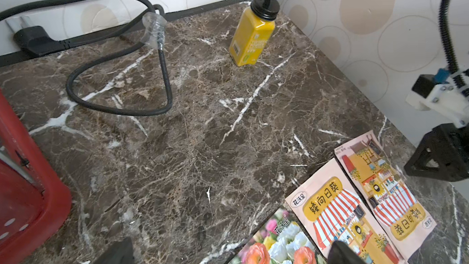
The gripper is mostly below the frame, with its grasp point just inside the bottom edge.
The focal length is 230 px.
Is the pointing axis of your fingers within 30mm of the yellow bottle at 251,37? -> Nope.
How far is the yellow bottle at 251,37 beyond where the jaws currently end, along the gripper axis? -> Roughly 12.1in.
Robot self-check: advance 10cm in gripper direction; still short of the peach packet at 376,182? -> Yep.
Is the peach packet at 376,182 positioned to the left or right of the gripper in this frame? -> The answer is right.
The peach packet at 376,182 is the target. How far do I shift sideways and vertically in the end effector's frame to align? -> Shift 9.8in to the right and 6.4in down.
